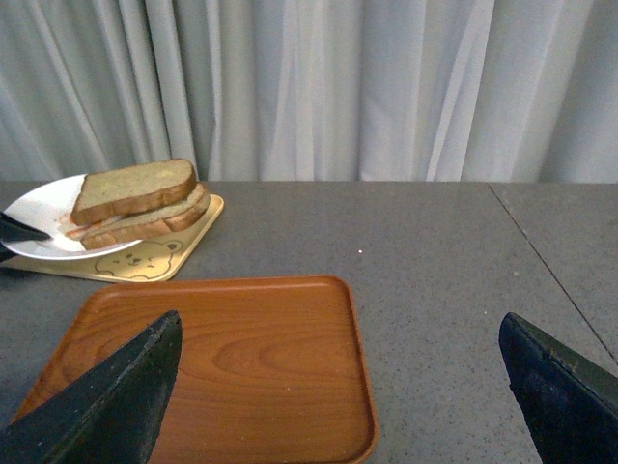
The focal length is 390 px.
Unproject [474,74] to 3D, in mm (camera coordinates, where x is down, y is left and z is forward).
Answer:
(-240, -246, 567)

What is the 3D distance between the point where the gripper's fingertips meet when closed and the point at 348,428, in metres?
0.258

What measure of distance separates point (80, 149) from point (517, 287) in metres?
0.753

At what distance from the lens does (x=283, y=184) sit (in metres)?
0.705

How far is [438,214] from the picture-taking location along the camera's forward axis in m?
0.610

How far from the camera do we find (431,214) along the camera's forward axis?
611mm

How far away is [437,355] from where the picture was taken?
0.382 metres

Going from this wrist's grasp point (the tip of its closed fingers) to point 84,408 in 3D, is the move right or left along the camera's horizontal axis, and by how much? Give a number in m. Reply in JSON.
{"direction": "left", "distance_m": 0.046}

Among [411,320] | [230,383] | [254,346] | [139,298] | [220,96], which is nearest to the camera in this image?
[230,383]

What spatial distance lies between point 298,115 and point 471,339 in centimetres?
42.8

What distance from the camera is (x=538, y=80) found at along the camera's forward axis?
1.884 feet

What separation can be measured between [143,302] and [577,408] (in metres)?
0.450

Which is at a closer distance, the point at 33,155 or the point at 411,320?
the point at 411,320

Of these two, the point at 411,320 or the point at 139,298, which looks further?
the point at 139,298

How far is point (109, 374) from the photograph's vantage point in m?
0.074

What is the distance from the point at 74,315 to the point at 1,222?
14.1cm

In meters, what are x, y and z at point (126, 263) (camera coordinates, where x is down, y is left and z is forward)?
(0.036, 0.243, 0.510)

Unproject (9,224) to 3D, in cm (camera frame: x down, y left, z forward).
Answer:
(-1.4, 35.5, 45.0)

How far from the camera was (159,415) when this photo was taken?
0.088 m

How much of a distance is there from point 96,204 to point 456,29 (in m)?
0.532

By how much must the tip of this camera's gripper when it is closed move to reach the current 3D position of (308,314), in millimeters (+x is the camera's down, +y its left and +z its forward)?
(64, 9, 327)

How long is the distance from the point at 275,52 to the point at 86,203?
1.119ft

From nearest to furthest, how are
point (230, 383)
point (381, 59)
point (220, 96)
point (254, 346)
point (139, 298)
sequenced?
1. point (230, 383)
2. point (254, 346)
3. point (139, 298)
4. point (381, 59)
5. point (220, 96)

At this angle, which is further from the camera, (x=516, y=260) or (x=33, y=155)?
(x=33, y=155)

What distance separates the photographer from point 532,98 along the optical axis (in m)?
0.589

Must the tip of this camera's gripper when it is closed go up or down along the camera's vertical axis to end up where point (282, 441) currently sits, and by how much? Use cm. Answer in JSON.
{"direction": "down", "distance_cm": 14.4}

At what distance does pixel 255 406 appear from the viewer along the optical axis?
0.336 m
